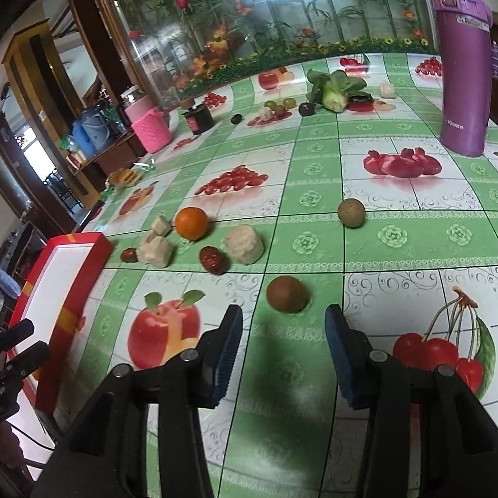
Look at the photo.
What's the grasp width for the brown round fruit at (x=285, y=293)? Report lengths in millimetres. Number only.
26
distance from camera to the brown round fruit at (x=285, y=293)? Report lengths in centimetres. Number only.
13.4
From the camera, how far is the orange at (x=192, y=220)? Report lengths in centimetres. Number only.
20.2
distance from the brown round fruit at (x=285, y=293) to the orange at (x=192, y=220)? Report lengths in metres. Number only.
0.120
